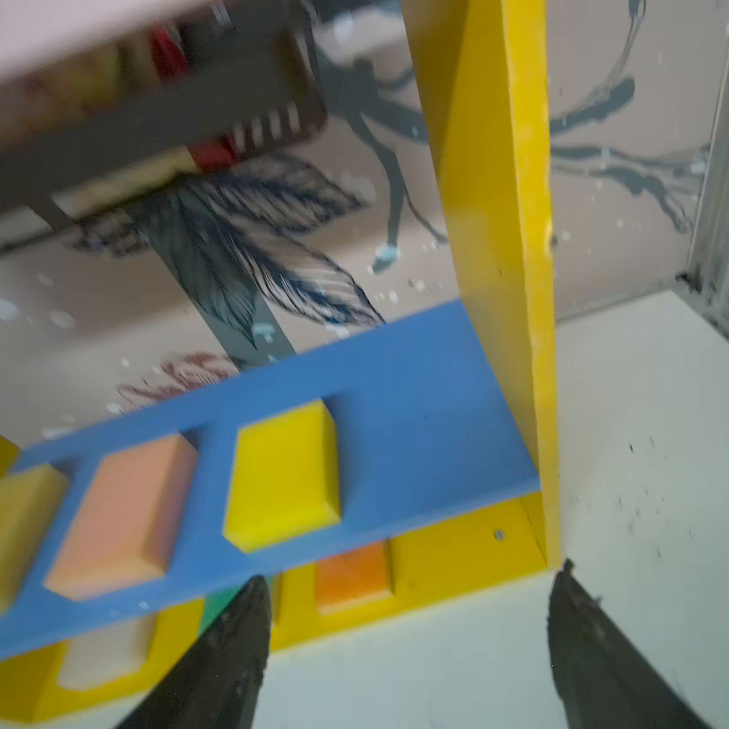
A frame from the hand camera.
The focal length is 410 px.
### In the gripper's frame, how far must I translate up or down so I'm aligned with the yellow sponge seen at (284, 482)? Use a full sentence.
The TCP, moving up or down in the tool frame to center on the yellow sponge seen at (284, 482), needs to go 4.1 in down.

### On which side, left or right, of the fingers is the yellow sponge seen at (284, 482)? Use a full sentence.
Horizontally, the yellow sponge seen at (284, 482) is offset from the gripper to the left.

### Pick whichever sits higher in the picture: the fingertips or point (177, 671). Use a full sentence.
The fingertips are higher in the picture.

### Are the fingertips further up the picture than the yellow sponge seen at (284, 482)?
Nope.

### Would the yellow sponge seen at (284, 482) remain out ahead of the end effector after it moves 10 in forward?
Nope.

